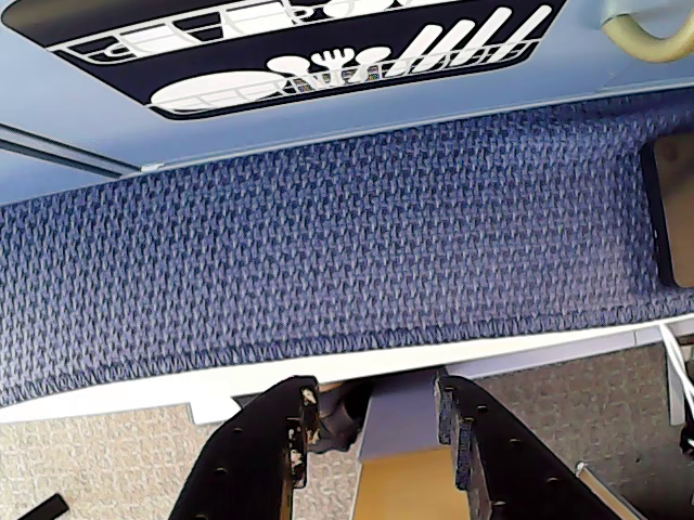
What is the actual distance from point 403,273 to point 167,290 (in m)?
0.091

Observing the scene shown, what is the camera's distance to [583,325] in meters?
0.276

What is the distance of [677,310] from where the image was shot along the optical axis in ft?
0.904

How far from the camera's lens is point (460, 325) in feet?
0.904

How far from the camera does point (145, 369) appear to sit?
0.911ft

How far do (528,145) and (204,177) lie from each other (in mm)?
122

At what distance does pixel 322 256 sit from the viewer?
269mm

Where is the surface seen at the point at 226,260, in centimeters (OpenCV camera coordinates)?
(-5.5, 0.2, 26.9)

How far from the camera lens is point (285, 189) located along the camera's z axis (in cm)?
26.6

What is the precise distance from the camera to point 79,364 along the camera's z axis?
0.903ft

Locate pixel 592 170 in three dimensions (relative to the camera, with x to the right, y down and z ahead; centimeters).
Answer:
(8.4, -3.2, 26.7)

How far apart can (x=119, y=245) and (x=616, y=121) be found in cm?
19.4

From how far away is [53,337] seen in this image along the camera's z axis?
0.895ft

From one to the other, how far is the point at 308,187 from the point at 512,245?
0.263ft

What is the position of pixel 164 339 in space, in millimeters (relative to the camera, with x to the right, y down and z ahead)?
(-80, 32, 273)

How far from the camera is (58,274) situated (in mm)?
269

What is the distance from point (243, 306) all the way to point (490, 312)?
9.5cm

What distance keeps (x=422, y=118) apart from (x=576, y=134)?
0.058 meters
